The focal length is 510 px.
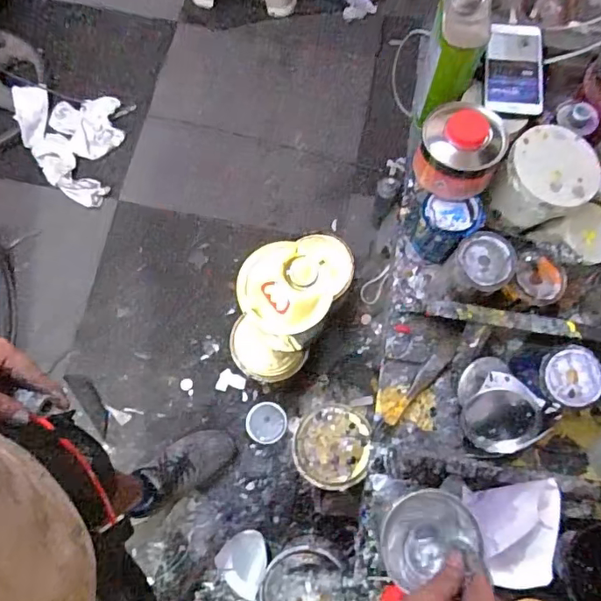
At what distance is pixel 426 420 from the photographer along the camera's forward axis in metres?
0.686

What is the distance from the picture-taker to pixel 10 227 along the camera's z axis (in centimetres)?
135.5

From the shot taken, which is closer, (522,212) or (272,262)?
(522,212)

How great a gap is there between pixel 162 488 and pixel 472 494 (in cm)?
70.3

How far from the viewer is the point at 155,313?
132.5cm

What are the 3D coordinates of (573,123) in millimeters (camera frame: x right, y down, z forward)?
(364, -236, 681)

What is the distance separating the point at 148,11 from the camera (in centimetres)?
171.8

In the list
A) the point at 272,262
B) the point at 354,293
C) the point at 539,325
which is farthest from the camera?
the point at 354,293

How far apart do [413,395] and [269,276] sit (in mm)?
334

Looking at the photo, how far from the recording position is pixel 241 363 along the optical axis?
104.2 cm

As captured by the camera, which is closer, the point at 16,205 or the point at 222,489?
the point at 222,489

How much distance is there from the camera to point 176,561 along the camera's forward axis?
113.6 centimetres

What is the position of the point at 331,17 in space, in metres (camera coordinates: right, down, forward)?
(0.097, -0.878, 1.587)

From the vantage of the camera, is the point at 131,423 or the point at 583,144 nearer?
the point at 583,144

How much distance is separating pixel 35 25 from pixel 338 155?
987 millimetres

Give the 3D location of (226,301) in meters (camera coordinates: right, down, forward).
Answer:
(-0.188, 0.003, 1.294)

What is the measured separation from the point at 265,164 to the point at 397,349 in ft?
2.957

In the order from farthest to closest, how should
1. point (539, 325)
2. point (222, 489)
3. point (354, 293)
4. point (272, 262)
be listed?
point (354, 293) → point (222, 489) → point (272, 262) → point (539, 325)

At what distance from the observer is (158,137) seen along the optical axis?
1.458 metres

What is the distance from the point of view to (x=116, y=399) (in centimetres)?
123.5

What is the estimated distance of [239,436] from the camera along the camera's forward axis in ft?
4.004

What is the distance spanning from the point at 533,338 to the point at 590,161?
0.784 ft

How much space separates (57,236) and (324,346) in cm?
76.9
